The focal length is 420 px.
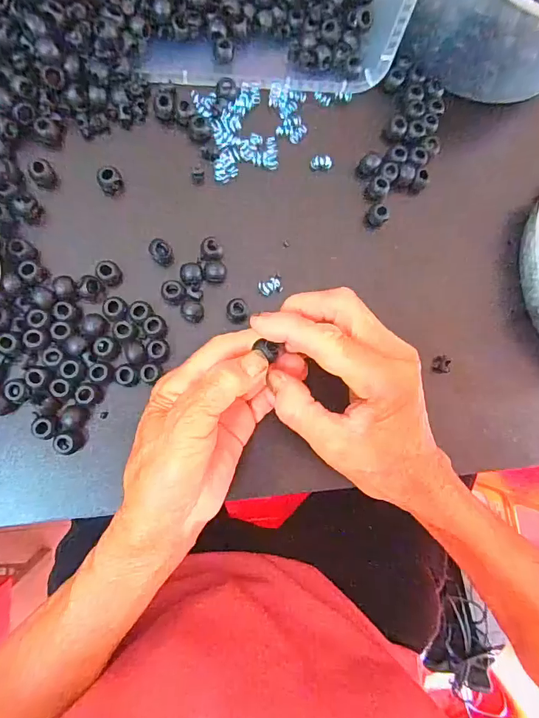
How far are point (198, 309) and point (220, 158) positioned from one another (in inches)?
4.39

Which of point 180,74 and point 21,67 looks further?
point 180,74

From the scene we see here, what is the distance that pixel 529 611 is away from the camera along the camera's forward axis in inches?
10.12

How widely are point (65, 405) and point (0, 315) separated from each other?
0.07m

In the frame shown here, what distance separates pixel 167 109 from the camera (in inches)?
11.75

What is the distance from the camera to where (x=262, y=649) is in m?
0.30

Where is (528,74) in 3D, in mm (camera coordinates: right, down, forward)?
(185, -204, 301)

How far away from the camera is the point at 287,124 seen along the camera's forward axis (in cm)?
31.4

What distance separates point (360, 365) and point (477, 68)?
0.833 ft

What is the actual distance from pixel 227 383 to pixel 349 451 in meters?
0.07

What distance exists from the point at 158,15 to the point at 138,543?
1.121ft

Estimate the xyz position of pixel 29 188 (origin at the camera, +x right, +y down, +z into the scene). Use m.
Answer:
(-0.164, -0.117, 0.288)

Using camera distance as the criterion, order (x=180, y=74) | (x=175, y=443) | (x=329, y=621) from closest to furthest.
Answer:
1. (x=175, y=443)
2. (x=180, y=74)
3. (x=329, y=621)

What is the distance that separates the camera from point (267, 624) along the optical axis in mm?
324

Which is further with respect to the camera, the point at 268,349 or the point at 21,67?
the point at 21,67

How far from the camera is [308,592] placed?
375mm

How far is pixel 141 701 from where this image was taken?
0.24 metres

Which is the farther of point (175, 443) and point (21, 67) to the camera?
point (21, 67)

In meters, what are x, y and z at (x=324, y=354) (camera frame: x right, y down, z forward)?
(0.029, -0.002, 0.219)

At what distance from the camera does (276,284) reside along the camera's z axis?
0.30m

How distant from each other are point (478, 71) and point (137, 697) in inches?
18.58

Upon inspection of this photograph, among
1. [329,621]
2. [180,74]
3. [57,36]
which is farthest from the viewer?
[329,621]

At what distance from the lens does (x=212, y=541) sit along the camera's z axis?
0.50 metres
